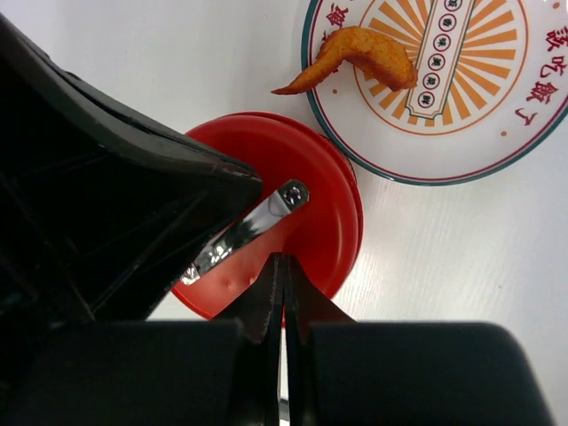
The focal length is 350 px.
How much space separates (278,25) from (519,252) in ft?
0.893

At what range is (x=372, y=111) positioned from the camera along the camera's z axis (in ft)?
0.915

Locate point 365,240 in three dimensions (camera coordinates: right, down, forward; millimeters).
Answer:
(68, 21, 306)

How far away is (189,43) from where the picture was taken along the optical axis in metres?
0.302

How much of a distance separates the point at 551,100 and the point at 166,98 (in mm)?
307

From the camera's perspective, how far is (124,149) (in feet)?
0.234

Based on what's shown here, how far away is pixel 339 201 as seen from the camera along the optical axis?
141mm

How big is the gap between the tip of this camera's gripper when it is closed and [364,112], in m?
0.178

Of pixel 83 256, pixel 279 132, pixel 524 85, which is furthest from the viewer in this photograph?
pixel 524 85

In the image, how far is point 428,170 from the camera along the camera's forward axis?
0.900 ft

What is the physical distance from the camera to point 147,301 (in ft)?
0.360

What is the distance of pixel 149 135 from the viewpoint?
91mm

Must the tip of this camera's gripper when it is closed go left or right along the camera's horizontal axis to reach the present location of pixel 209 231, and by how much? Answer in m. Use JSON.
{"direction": "left", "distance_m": 0.027}

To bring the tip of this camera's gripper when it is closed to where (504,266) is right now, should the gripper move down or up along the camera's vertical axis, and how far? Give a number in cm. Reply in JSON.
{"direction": "down", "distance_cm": 2.2}

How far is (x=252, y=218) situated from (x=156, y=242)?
0.147 feet

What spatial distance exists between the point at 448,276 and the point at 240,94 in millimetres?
239

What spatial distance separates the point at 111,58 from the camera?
1.047ft

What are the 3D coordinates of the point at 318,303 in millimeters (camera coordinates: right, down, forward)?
(8, 23, 91)

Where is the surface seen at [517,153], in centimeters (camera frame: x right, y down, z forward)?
(16.7, -4.6, 24.9)

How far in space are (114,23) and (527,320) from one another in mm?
447

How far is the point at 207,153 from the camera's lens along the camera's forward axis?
0.378 feet

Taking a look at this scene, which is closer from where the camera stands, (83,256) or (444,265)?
(83,256)

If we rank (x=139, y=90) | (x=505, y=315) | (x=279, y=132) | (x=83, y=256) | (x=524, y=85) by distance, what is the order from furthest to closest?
(x=139, y=90), (x=505, y=315), (x=524, y=85), (x=279, y=132), (x=83, y=256)

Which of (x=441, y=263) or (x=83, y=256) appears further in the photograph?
(x=441, y=263)

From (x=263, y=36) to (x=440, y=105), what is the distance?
0.155 meters

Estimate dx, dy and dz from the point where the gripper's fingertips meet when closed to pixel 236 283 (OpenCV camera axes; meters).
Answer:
(-0.022, 0.011, 0.010)
